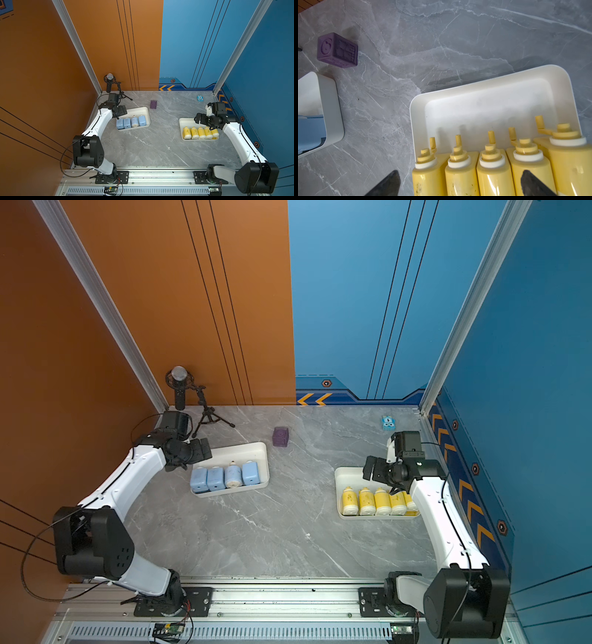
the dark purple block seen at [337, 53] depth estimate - 30.0 cm
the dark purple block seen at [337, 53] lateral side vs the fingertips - left
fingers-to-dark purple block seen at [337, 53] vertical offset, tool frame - up by 6.3 cm
